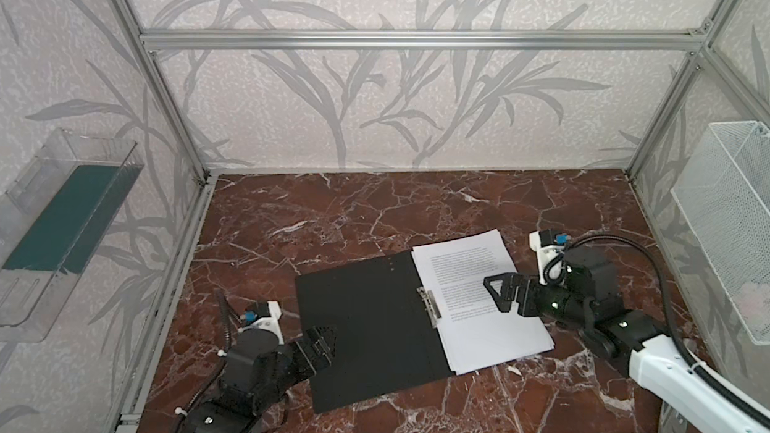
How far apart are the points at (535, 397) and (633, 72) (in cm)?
75.8
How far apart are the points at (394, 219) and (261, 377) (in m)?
0.583
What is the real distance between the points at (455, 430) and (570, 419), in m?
0.218
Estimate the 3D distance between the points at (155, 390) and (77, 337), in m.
0.170
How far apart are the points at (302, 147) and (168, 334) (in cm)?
55.3
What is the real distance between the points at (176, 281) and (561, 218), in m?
0.943
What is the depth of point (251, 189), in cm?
120.1
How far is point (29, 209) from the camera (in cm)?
70.4
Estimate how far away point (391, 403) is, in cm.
85.5
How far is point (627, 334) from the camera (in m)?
0.586
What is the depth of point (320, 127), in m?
1.167
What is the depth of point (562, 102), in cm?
112.1
